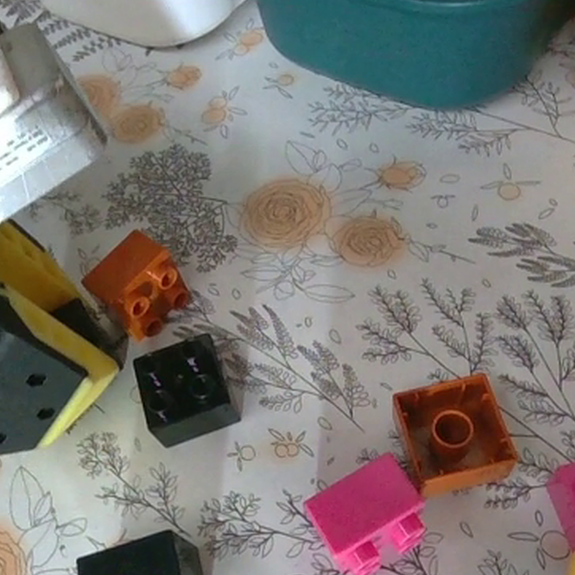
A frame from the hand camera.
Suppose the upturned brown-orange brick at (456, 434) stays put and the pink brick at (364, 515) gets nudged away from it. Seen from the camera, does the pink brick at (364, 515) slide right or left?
Left.
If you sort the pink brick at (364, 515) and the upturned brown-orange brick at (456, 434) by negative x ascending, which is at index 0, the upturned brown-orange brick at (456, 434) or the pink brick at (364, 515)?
The upturned brown-orange brick.
